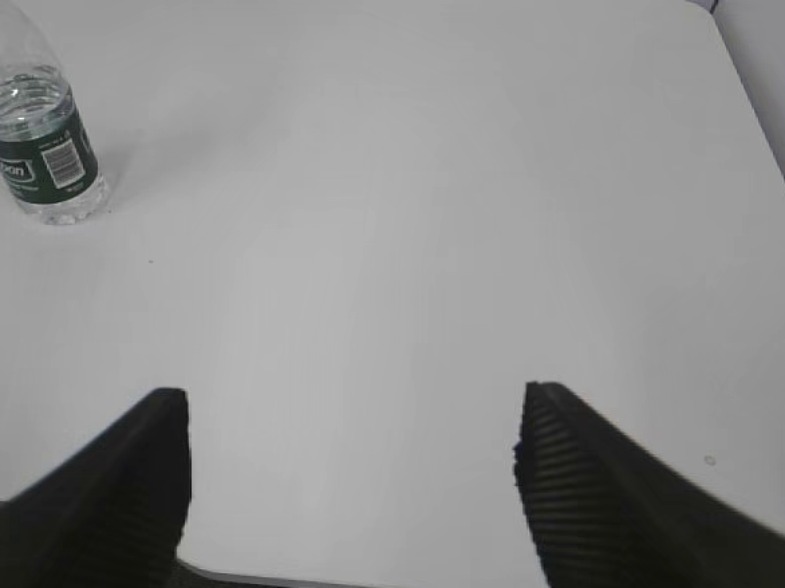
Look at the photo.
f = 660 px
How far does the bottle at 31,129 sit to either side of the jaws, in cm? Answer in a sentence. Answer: The horizontal offset in the image from the tool tip to the bottle at 31,129 is 18 centimetres to the left.
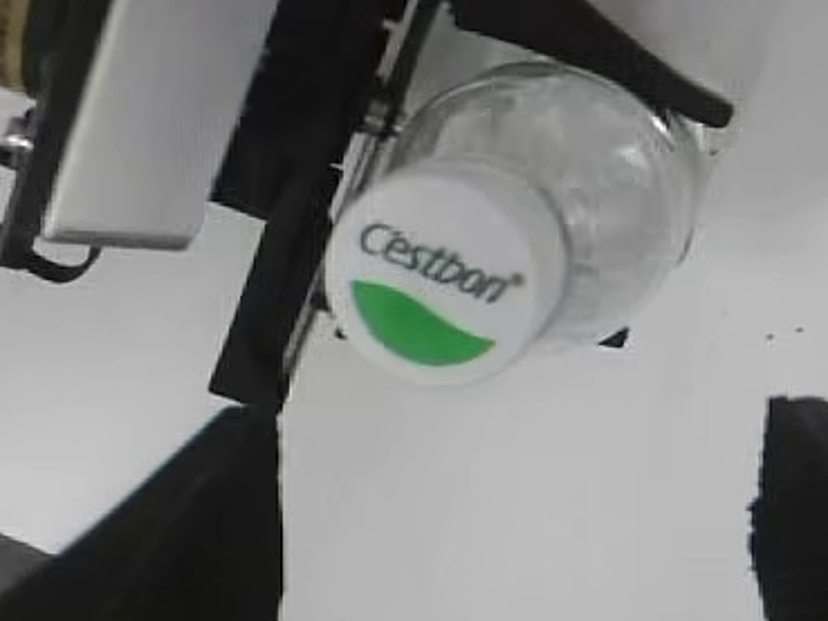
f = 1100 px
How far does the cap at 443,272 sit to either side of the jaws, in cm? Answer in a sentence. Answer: The horizontal offset in the image from the tool tip to the cap at 443,272 is 1 centimetre to the left.
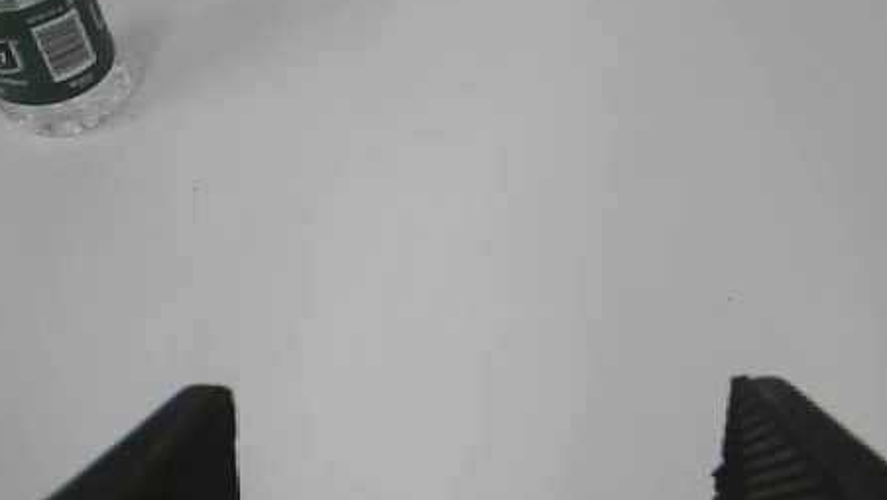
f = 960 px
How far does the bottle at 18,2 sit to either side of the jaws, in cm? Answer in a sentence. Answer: The horizontal offset in the image from the tool tip to the bottle at 18,2 is 18 centimetres to the left.
